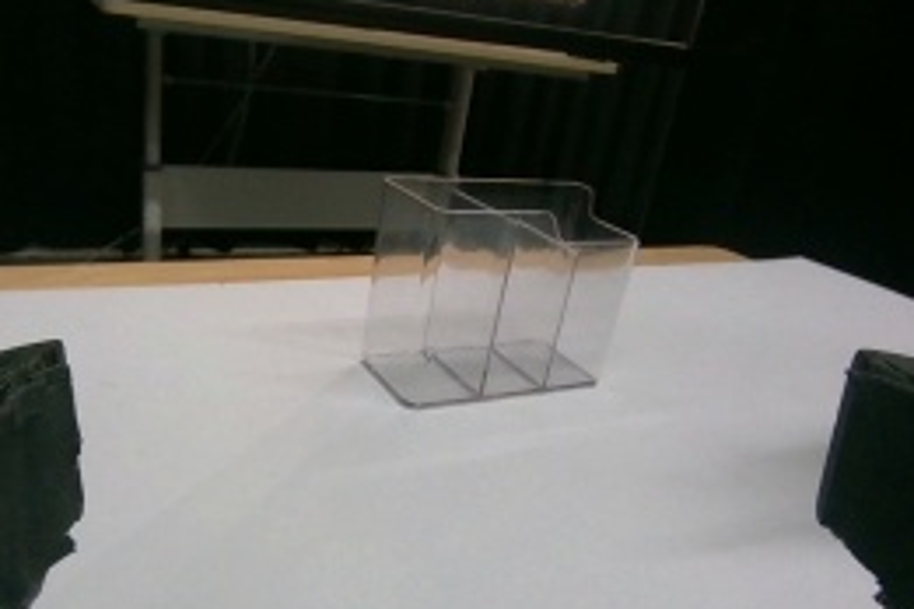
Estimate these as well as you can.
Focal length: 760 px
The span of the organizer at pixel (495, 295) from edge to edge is 13.3 centimetres.
